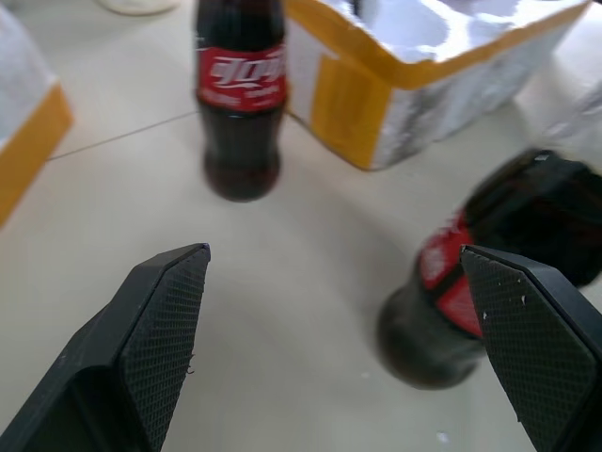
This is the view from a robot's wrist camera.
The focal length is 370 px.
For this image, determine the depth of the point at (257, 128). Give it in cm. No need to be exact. 22 centimetres
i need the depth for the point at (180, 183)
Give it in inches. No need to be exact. 10 inches
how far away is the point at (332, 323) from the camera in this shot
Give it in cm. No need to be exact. 21 centimetres
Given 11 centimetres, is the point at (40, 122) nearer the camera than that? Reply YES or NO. NO
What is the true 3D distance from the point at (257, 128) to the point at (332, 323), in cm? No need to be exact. 12 centimetres
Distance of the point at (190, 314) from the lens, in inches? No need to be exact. 3 inches
